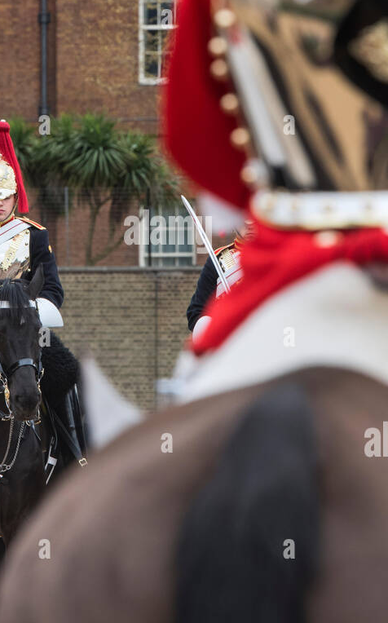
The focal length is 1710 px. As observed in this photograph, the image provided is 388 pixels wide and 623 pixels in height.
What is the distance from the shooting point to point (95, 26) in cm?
3058

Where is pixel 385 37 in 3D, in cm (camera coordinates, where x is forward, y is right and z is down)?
(219, 25, -35)

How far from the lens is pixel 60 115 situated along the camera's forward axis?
96.7 ft

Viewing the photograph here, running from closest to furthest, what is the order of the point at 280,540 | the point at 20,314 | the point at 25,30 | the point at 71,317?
the point at 280,540, the point at 20,314, the point at 71,317, the point at 25,30

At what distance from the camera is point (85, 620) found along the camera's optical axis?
2035 mm

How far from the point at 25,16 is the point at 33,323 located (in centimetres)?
2338

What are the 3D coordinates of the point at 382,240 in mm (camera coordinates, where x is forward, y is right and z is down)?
(2149, 236, -89)

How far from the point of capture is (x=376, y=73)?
2191 mm

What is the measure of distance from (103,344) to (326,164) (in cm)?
2314

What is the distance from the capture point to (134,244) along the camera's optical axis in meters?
28.4

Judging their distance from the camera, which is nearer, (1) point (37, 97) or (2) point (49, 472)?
(2) point (49, 472)

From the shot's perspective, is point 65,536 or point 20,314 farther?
point 20,314

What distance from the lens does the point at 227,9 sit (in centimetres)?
229

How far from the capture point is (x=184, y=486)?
205cm

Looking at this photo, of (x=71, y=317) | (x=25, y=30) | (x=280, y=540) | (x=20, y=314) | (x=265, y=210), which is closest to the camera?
(x=280, y=540)

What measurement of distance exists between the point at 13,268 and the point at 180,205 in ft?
58.9

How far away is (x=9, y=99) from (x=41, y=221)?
184 inches

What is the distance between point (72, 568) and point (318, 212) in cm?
56

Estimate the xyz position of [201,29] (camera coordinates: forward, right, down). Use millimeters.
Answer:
(2378, 11, -392)

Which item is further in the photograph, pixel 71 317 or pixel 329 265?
pixel 71 317

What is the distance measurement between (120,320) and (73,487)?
2332cm

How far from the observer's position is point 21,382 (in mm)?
8249

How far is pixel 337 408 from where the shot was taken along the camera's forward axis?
204 centimetres
